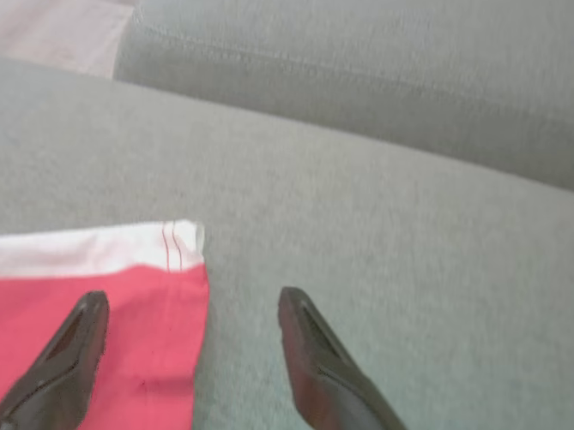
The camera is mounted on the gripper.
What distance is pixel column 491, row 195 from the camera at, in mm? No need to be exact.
About 263 millimetres.
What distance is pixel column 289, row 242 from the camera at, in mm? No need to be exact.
About 210 millimetres.
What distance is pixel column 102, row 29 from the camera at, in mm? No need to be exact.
About 1012 millimetres.
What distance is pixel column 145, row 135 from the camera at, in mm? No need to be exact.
About 254 millimetres.
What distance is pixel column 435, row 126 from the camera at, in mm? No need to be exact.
About 387 millimetres.
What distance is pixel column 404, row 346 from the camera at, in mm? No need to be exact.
About 182 millimetres.
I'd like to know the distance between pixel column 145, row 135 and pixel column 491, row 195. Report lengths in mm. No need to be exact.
About 199 millimetres.
